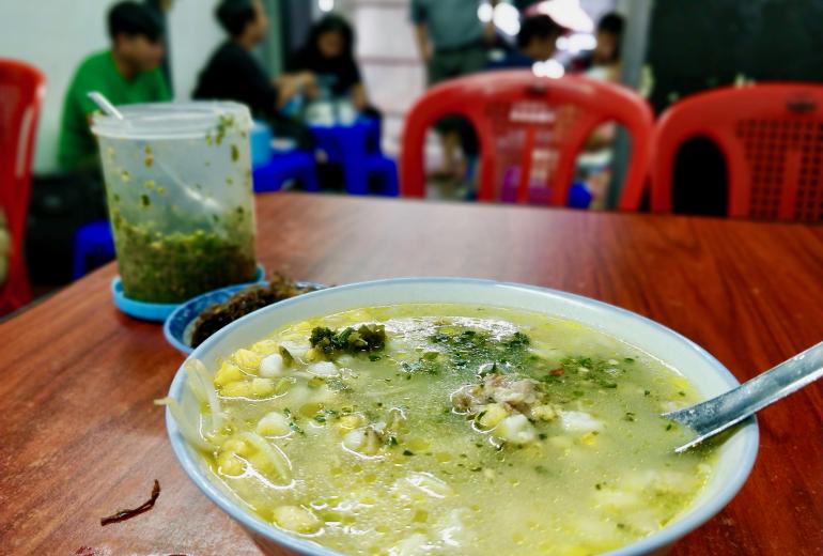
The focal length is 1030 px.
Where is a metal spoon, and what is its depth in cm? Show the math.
Position in the image: (748, 396)
Endpoints: (676, 449), (821, 359)
Apparent size = √((821 - 676)² + (449 - 359)²) = 171 px
Actual size ≈ 6.0 cm
Depth = focal length × actual size / apparent size = 1030 × 6.0 / 171 = 36.1 cm
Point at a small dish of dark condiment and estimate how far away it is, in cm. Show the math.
Position in the image: (226, 308)
Endpoints: (164, 331), (320, 284)
Apparent size = √((320 - 164)² + (331 - 284)²) = 163 px
Actual size ≈ 8.1 cm
Depth = focal length × actual size / apparent size = 1030 × 8.1 / 163 = 51.2 cm
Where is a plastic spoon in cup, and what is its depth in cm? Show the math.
Position in the image: (162, 166)
Endpoints: (91, 91), (215, 210)
Apparent size = √((215 - 91)² + (210 - 91)²) = 172 px
Actual size ≈ 9.3 cm
Depth = focal length × actual size / apparent size = 1030 × 9.3 / 172 = 55.7 cm
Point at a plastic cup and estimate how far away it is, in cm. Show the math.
Position in the image: (180, 197)
Endpoints: (171, 105), (188, 297)
Apparent size = √((188 - 171)² + (297 - 105)²) = 193 px
Actual size ≈ 10.6 cm
Depth = focal length × actual size / apparent size = 1030 × 10.6 / 193 = 56.6 cm
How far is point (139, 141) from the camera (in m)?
0.553
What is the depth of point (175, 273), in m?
0.559
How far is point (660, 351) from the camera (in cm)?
41.8
